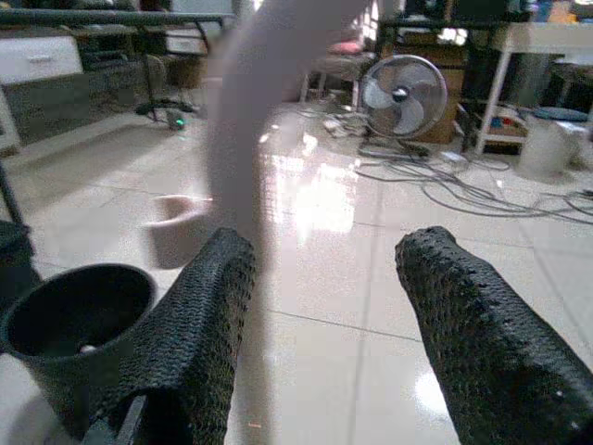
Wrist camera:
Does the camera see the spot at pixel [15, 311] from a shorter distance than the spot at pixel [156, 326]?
No

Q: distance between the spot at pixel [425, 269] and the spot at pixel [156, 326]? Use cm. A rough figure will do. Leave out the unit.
6

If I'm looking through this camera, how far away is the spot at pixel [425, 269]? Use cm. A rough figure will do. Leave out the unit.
8

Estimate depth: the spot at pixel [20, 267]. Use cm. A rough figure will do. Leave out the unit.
87

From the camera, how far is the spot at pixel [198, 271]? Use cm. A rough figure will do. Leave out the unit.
7

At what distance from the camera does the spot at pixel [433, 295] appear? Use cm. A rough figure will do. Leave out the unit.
8

